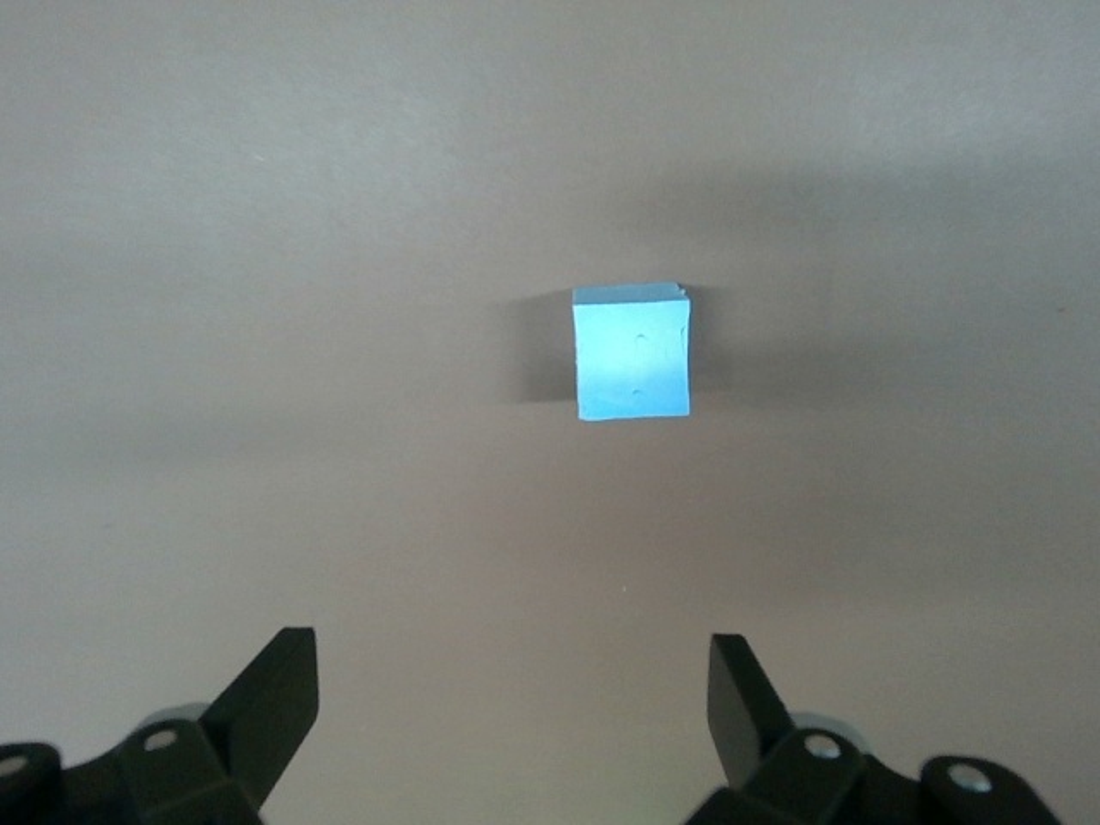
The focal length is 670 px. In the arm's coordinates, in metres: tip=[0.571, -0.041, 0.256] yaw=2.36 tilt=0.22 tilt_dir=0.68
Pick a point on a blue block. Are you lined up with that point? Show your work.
Blue block: at (635, 353)
Going straight down, the gripper lands at: (548, 392)
Offset right in the image ~ 0.048 m
Offset up in the image ~ 0.037 m
Image right, in the arm's axes = (cos(yaw), sin(yaw)) = (cos(2.36), sin(2.36)) = (-0.710, 0.704)
Image up, in the arm's axes = (-sin(yaw), cos(yaw)) = (-0.704, -0.710)
Move = offset right * image right + offset up * image up = 0.048 * (-0.710, 0.704) + 0.037 * (-0.704, -0.710) = (-0.060, 0.008) m
Goal = tip + move = (0.571, -0.041) + (-0.060, 0.008) = (0.511, -0.033) m
Distance to move = sqrt((-0.060)**2 + 0.008**2) = 0.061 m
Lined up (within 0.02 m)? 0.061 >= 0.02, so no
